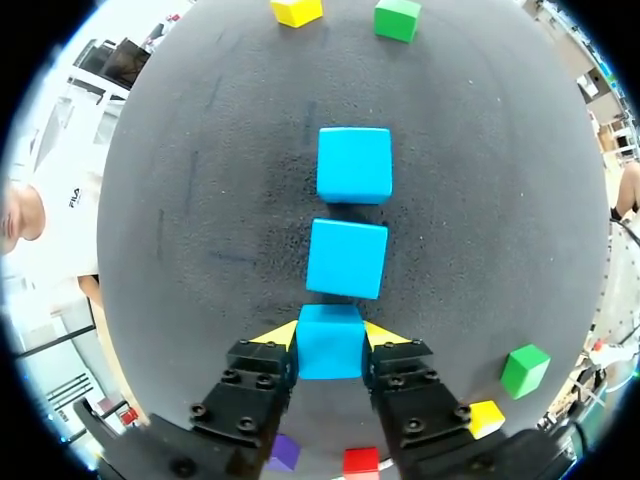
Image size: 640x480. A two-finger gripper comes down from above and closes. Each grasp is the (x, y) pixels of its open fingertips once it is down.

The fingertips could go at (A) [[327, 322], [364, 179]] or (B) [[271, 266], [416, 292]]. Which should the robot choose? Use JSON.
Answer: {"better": "B", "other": "blocked"}

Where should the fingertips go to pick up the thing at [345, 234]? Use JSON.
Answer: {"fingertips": [[296, 246], [399, 261]]}

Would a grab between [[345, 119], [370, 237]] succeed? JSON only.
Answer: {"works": false, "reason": "blocked"}

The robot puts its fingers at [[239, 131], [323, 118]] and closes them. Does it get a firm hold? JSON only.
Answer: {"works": false, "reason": "misses"}

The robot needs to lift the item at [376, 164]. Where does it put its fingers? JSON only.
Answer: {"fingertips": [[304, 174], [406, 175]]}

